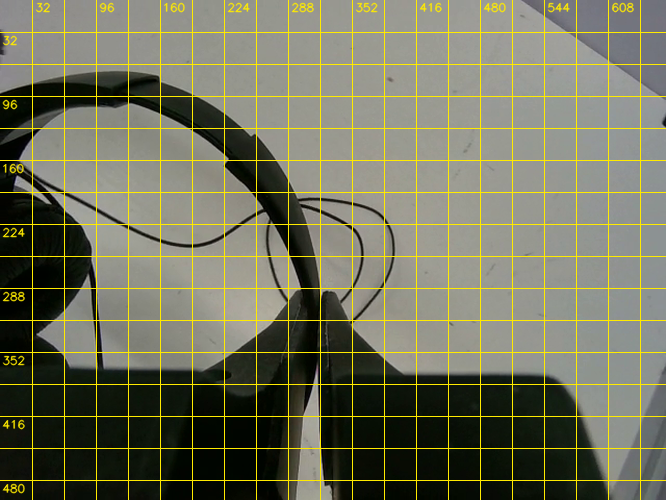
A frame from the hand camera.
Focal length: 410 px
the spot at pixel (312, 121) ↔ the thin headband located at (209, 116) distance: 32.1 cm
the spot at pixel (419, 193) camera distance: 40.7 cm
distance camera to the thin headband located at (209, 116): 11.1 cm
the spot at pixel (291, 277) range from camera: 36.6 cm
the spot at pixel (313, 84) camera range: 42.9 cm
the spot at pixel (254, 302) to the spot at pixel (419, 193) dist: 19.3 cm
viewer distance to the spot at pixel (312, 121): 41.6 cm
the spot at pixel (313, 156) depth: 40.4 cm
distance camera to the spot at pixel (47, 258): 15.8 cm
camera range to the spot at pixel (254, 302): 35.5 cm
